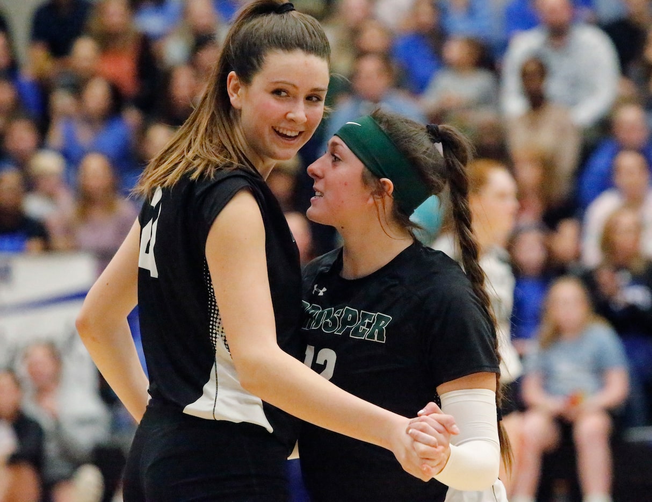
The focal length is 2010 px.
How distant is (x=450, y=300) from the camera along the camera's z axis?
202 inches

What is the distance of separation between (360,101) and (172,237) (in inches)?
436

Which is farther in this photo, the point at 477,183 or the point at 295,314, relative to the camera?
the point at 477,183

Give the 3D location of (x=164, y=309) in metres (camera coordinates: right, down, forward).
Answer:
(-0.40, 0.14, 5.01)

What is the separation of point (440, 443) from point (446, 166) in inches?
58.6

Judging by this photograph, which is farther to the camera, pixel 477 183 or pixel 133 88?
pixel 133 88

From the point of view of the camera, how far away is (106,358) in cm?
589

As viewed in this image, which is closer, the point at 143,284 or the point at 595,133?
the point at 143,284

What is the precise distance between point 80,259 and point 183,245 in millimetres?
9006

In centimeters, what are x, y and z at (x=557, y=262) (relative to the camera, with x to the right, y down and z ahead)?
(161, 8, 1402)

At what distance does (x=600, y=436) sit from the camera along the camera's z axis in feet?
39.3

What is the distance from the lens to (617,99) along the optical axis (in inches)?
614

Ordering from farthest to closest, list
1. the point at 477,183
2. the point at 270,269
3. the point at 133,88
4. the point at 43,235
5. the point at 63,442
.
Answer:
the point at 133,88 > the point at 43,235 > the point at 63,442 > the point at 477,183 > the point at 270,269

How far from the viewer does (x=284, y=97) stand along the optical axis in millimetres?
5094

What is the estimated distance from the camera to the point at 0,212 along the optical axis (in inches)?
616

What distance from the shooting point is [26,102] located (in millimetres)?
18766

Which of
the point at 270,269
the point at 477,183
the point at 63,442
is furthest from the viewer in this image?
the point at 63,442

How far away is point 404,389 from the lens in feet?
17.2

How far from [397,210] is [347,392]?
0.62 metres

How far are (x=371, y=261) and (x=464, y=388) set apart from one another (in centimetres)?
68

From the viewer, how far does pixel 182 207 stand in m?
4.84

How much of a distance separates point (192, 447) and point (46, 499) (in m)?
8.09

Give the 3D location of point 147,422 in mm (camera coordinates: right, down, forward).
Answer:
(-454, 436, 5117)
